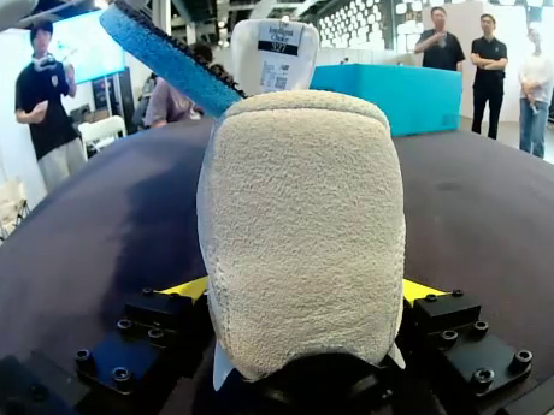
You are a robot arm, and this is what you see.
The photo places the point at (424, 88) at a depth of 40 centimeters.
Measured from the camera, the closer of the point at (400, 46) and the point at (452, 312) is the point at (452, 312).
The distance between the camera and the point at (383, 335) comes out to 7 centimeters.
